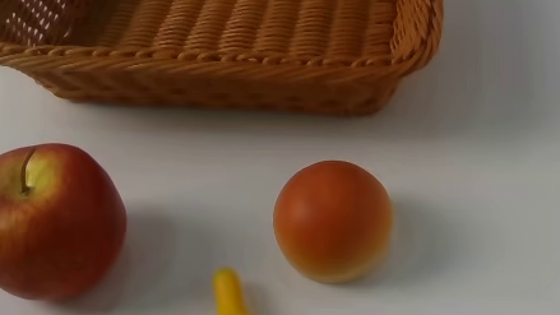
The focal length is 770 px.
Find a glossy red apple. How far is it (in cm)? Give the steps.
Pixel: (42, 214)
Edges: (7, 152), (78, 293)
Span in pixels = √((78 − 7)² + (293 − 152)²) = 158 px
Real span ≈ 8.2 cm
Distance from the camera = focal length × real span ÷ span in pixels = 770 × 8.2 ÷ 158 = 40.0 cm
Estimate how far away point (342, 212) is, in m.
0.403
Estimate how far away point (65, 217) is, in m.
0.386
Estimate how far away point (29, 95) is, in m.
0.542
